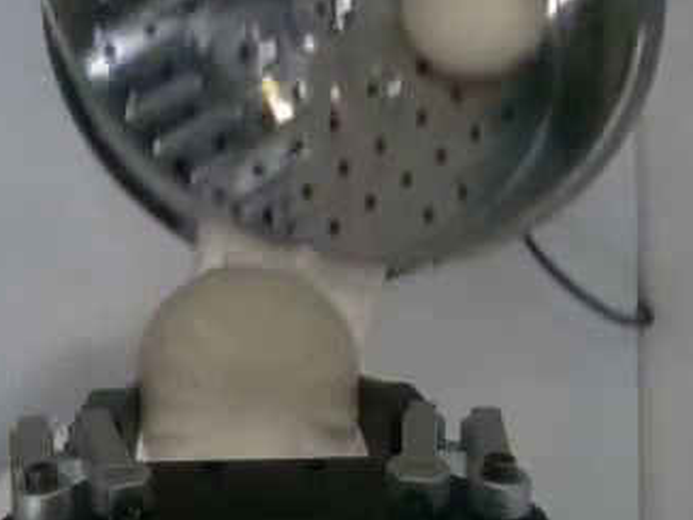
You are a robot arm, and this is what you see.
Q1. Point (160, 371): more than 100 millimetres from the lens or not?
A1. Yes

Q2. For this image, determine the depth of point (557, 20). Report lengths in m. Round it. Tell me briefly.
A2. From where the picture was taken, point (557, 20) is about 0.40 metres away.

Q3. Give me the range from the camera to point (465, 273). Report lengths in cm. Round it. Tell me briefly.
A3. Measured from the camera, point (465, 273) is 56 centimetres away.

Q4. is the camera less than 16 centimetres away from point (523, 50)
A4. No

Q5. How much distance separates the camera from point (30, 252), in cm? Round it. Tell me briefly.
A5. The estimated depth of point (30, 252) from the camera is 46 centimetres.

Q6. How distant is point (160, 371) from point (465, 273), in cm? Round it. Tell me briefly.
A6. A string stretched from point (465, 273) to point (160, 371) would measure 38 centimetres.

